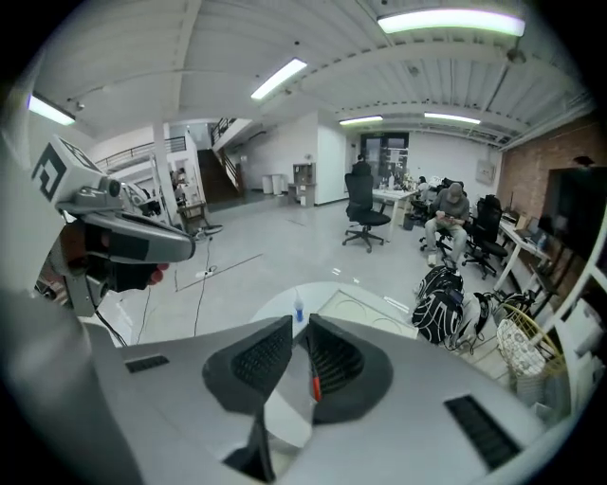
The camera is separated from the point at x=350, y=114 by 2.85 metres.
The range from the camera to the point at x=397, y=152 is 3.60 metres.
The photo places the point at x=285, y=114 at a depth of 2.82 metres.
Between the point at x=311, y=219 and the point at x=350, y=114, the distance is 3.02 metres.
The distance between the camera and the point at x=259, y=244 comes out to 2.10 metres.
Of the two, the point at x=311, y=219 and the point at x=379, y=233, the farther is the point at x=311, y=219.
